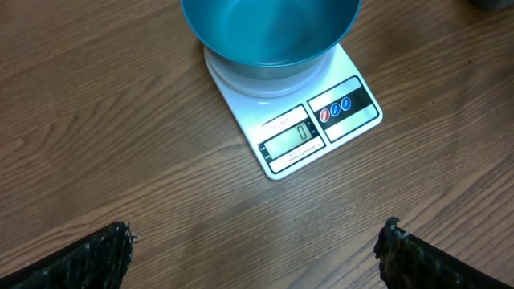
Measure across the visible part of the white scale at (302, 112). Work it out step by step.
Real span ≈ 15.1 cm
Edges: (235, 118), (347, 56)
Apparent span = sqrt((347 - 235)^2 + (118 - 56)^2) = 128 px
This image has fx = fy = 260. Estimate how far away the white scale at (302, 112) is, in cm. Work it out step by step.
Depth = focal length * real span / apparent span = 260 * 15.1 / 128 = 30.7 cm
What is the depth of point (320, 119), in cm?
29.5
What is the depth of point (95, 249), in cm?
7.7
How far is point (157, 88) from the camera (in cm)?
32.8
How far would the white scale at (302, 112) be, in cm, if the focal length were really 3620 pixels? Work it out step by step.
Depth = focal length * real span / apparent span = 3620 * 15.1 / 128 = 427.0 cm
